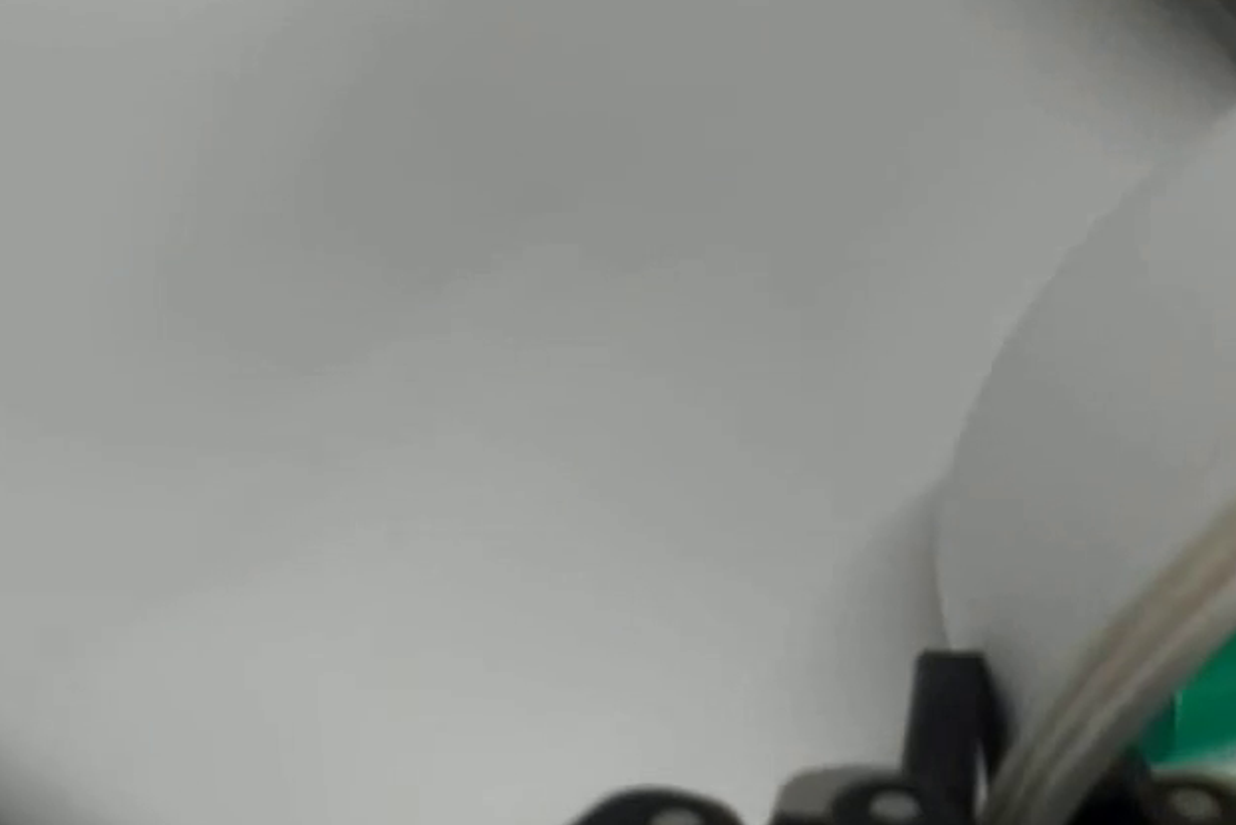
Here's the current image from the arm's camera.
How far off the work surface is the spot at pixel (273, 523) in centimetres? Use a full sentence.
Measured up from the work surface, the spot at pixel (273, 523) is at 0.0 centimeters.
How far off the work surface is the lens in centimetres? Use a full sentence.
The lens's height over the work surface is 21.0 centimeters.
